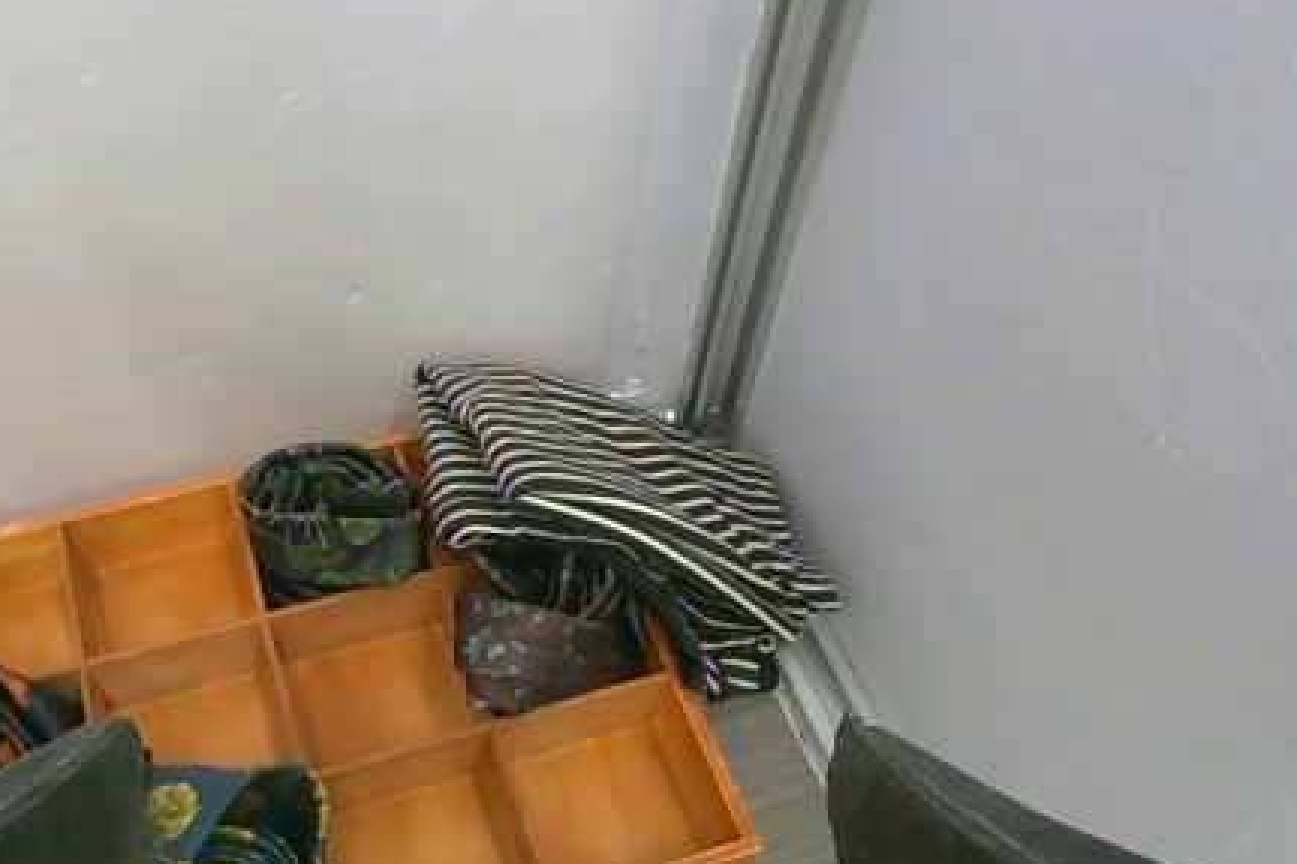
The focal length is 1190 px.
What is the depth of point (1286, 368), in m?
0.336
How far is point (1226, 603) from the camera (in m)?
0.380
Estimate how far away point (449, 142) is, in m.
0.497
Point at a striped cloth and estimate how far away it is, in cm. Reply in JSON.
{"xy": [546, 465], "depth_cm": 50.8}
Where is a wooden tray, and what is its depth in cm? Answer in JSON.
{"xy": [492, 841], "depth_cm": 52.9}
